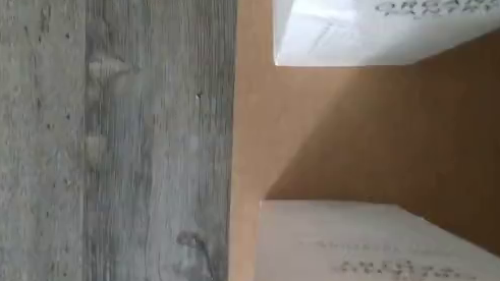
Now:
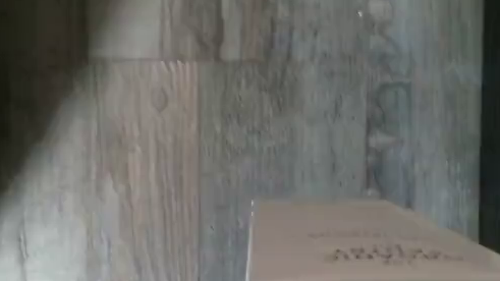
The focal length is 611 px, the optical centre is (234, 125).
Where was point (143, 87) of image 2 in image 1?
out of view
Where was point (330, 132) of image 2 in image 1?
[34, 55]
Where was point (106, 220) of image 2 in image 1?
out of view
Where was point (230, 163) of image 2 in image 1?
out of view
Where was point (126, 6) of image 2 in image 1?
out of view
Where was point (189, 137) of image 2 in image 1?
out of view
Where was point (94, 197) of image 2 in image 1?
out of view
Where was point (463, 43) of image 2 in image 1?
out of view
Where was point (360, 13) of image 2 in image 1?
out of view
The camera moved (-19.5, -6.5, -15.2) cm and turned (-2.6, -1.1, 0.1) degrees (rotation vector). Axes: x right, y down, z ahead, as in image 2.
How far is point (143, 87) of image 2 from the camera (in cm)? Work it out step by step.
Match in image 1: out of view, so can't triangulate
Depth ≈ 52.6 cm
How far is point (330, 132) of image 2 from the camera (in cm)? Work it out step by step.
Match in image 1: (34, 55)
Lens distortion: small
Without the rotation = (34, 55) rotated by (2.6, 1.1, -0.1) degrees = (46, 28)
Parallax in x = 46 − 330 = -284 px
Pixels from centre = 46 − 234 = -188 px
Depth = (focal length × move right − pixels from centre × move ahead) / parallax = (611 × (-19.5) − (-188) × (-15.2)) / (-284) = (-11914.5 − 2857.6) / (-284) = -14772.1 / (-284) = 52.0 cm
